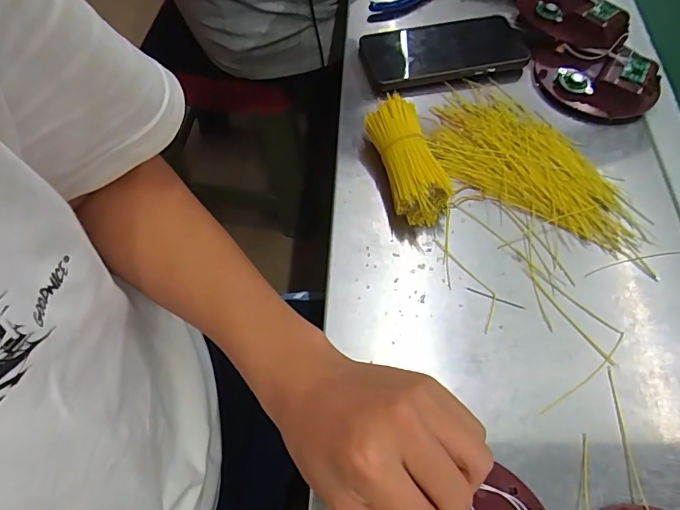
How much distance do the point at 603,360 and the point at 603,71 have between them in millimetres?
290

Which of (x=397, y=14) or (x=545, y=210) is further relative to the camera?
(x=397, y=14)

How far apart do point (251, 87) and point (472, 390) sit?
77.1 cm

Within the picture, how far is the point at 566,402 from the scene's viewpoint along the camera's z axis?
30.9 centimetres

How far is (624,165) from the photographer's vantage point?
0.443 metres

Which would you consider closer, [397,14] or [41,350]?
[41,350]

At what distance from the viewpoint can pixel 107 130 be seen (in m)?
0.260

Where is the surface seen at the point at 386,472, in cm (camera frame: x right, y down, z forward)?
(2.1, 10.1, 21.0)

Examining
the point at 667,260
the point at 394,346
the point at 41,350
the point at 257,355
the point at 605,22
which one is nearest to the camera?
the point at 41,350

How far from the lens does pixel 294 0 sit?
0.712m

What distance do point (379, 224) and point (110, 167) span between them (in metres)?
0.203

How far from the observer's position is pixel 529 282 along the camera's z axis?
1.158 feet

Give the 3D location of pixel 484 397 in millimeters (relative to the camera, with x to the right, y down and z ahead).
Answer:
(100, 98, 311)

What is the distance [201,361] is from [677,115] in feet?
1.644

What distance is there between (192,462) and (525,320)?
27.6 centimetres

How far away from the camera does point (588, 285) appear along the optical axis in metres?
0.352

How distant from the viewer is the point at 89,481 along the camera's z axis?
23.5 centimetres

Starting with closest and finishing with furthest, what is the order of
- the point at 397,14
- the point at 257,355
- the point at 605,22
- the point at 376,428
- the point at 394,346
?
the point at 376,428, the point at 257,355, the point at 394,346, the point at 605,22, the point at 397,14

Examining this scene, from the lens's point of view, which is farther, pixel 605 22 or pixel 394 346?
pixel 605 22

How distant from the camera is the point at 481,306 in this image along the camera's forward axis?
343 mm

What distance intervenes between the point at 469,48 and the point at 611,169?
0.627 ft

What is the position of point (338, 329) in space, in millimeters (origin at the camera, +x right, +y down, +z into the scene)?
(-1, 55, 336)

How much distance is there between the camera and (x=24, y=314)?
7.34 inches
